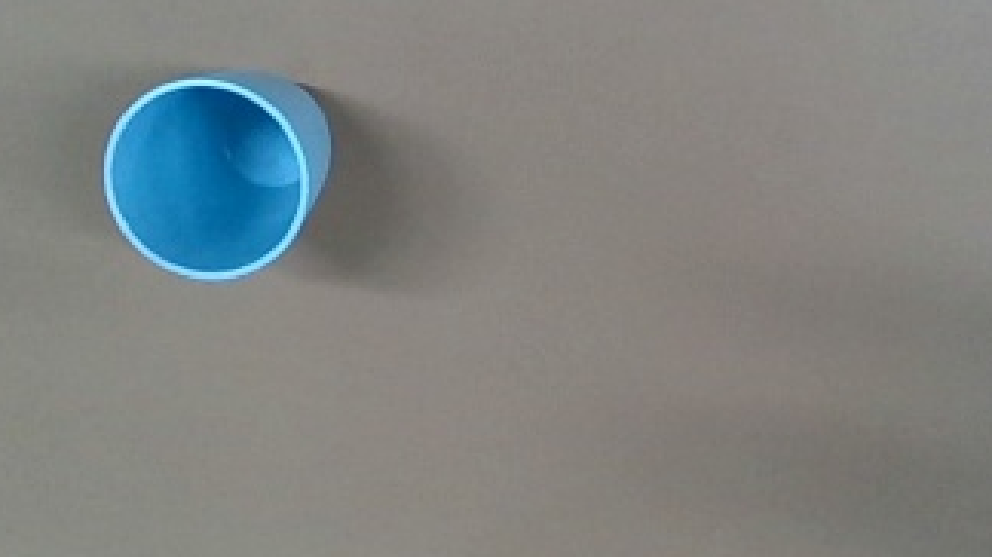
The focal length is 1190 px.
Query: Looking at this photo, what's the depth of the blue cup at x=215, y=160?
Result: It's roughly 0.534 meters from the lens.
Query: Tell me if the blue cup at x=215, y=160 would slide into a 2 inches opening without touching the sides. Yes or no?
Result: no
